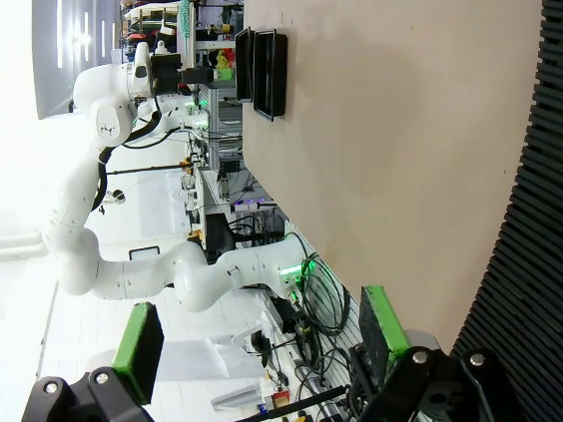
(1) Is it more than 0.4 meters from the camera to the point at column 327, row 73?
A. Yes
B. No
Solution: A.
(2) What's the z-distance of the point at column 31, row 291 from the camera?
A. 1.87 meters
B. 3.39 meters
Solution: B.
(3) What distance is the point at column 393, row 412 from the camera at?
A. 0.14 meters
B. 0.25 meters
C. 0.08 meters
Solution: C.
(4) Estimate the real-world distance between the point at column 473, row 297 and the point at column 31, row 291.
A. 29.37 meters
B. 8.31 meters
C. 15.62 meters
D. 4.42 meters
Solution: D.
(5) Estimate the distance between the camera and the point at column 192, row 357.
A. 0.30 meters
B. 0.15 meters
C. 1.22 meters
D. 0.60 meters
Solution: C.
(6) The point at column 217, row 123 or the point at column 473, row 297, farther from camera?
A. the point at column 473, row 297
B. the point at column 217, row 123
Solution: B.
(7) Measure the straight-line distance from the point at column 217, row 123 to the point at column 192, row 357.
A. 0.82 meters
B. 1.18 meters
C. 2.45 meters
D. 1.70 meters
Solution: D.
